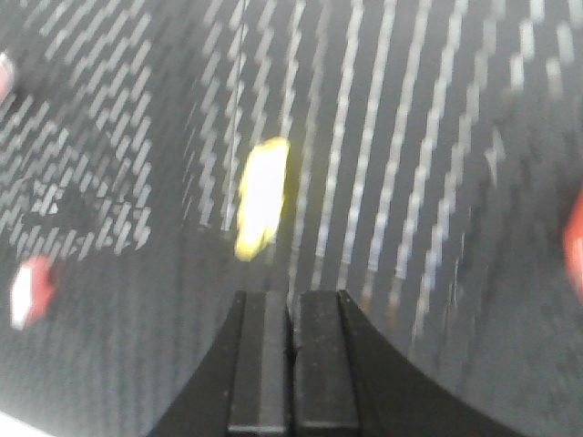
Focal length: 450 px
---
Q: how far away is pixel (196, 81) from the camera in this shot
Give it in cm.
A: 27.8 cm
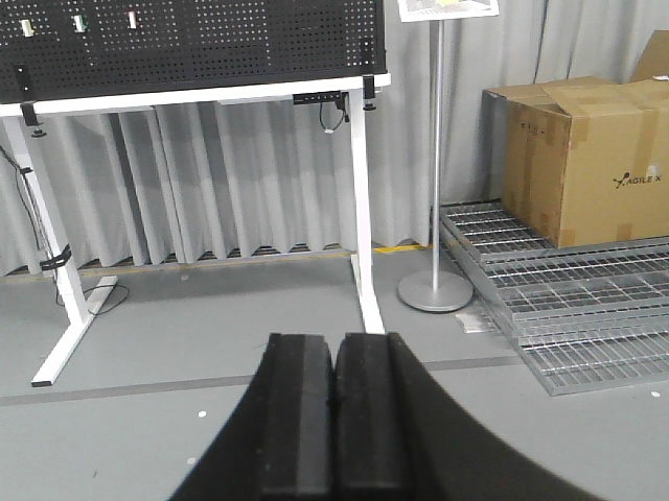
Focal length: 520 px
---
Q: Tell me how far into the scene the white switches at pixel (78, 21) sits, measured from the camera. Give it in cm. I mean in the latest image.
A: 127.6 cm
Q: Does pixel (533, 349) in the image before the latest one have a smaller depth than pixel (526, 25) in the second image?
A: yes
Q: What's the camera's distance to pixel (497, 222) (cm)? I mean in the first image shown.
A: 24.1 cm
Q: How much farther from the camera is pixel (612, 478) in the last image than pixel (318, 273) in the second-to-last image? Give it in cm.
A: 87.7 cm
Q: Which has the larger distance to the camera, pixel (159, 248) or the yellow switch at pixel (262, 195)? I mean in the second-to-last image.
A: pixel (159, 248)
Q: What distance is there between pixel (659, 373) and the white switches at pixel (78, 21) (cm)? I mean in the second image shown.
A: 178.5 cm
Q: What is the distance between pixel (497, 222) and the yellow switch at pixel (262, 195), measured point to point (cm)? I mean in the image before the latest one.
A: 12.7 cm
